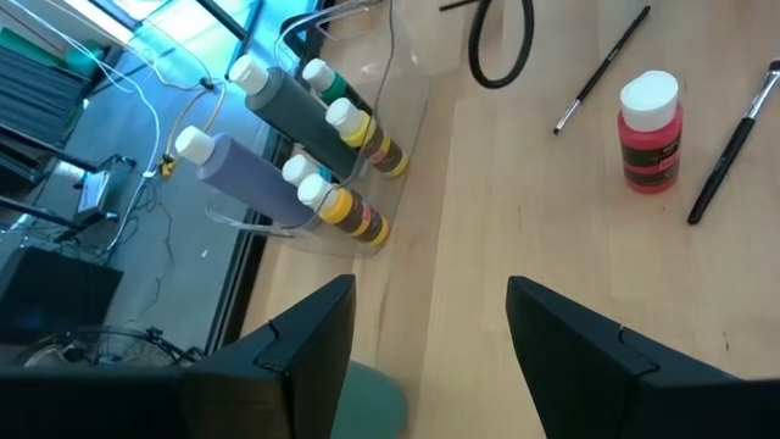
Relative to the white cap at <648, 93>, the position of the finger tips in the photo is lower.
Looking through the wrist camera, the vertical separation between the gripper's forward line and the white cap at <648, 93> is 4.9 cm up.
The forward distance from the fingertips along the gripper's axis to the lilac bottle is 26.1 cm.
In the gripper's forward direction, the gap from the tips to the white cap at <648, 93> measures 13.1 cm.
